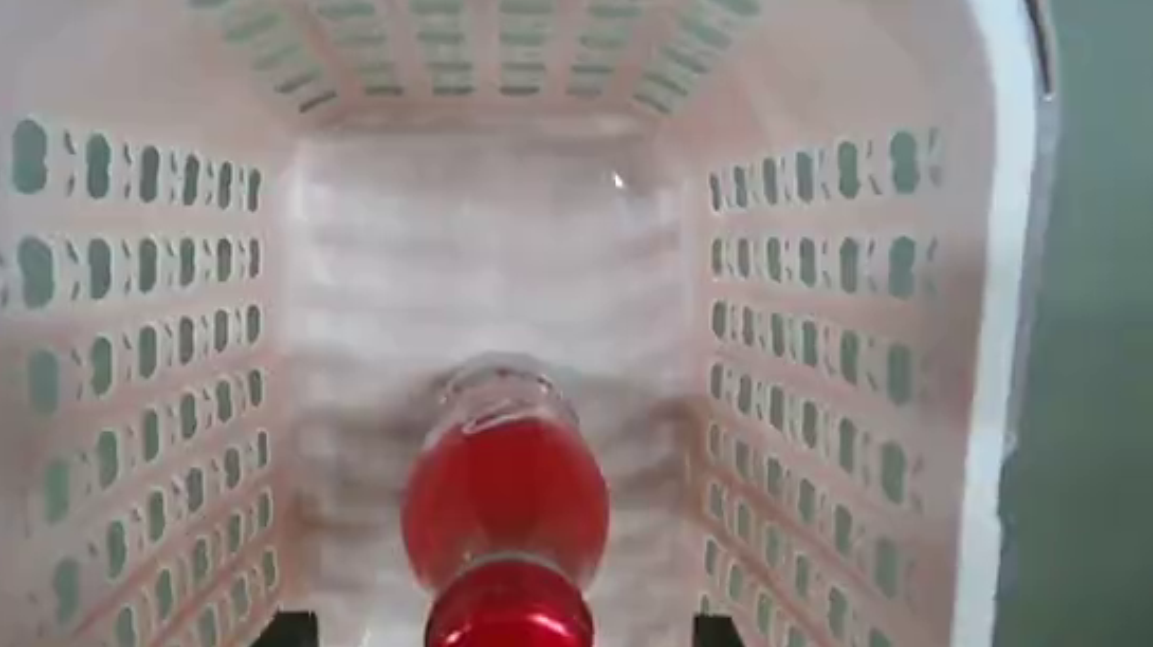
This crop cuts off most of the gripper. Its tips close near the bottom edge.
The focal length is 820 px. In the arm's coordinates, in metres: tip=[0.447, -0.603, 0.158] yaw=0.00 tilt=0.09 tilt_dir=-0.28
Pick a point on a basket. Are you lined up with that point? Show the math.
Basket: pixel (127, 51)
Going straight down, the gripper lands at: (508, 641)
Offset right in the image ≈ -0.078 m
Offset up in the image ≈ 0.116 m
Image right, in the arm's axes = (cos(yaw), sin(yaw)) = (cos(0.00), sin(0.00)) = (1.000, 0.000)
Image up, in the arm's axes = (-sin(yaw), cos(yaw)) = (0.000, 1.000)
Move = offset right * image right + offset up * image up = -0.078 * (1.000, 0.000) + 0.116 * (0.000, 1.000) = (-0.078, 0.116) m
New position = tip + move = (0.447, -0.603) + (-0.078, 0.116) = (0.369, -0.487) m
Distance to move = sqrt((-0.078)^2 + 0.116^2) = 0.140 m
Lined up (within 0.02 m)? 0.140 >= 0.02, so no
